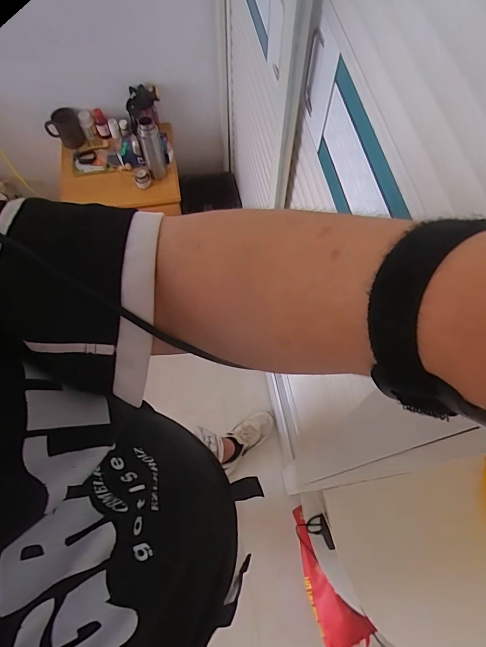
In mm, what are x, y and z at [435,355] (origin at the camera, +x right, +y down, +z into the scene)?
(66, 11, 139)

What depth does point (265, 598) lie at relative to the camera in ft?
4.529

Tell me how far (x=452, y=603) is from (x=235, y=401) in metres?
0.969

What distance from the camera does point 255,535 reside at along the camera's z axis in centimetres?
140.6

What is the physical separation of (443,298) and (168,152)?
1.489m

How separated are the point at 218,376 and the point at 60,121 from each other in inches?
43.22

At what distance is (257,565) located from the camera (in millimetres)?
1395

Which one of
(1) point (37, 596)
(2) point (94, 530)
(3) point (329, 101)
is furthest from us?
(3) point (329, 101)

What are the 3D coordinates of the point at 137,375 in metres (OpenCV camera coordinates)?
(-0.074, 0.037, 0.286)

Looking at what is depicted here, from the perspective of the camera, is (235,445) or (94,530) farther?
(235,445)

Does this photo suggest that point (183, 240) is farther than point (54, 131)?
No

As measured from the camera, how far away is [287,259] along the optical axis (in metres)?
0.193

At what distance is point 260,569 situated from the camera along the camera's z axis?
1397 mm

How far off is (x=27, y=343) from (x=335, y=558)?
108.5 centimetres

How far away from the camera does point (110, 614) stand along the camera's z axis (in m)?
0.276

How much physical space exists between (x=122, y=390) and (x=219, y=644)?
1468mm

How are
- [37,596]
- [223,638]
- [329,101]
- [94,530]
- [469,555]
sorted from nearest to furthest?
[37,596] → [94,530] → [329,101] → [469,555] → [223,638]

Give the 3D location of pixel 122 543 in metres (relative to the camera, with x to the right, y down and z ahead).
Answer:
(-0.094, 0.170, 0.315)

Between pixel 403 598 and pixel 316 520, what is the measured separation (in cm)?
30.1

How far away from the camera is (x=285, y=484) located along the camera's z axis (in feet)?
4.742

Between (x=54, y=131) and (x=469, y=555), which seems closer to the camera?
(x=469, y=555)

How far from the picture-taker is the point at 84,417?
31.7cm

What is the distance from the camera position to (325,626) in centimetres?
120.5
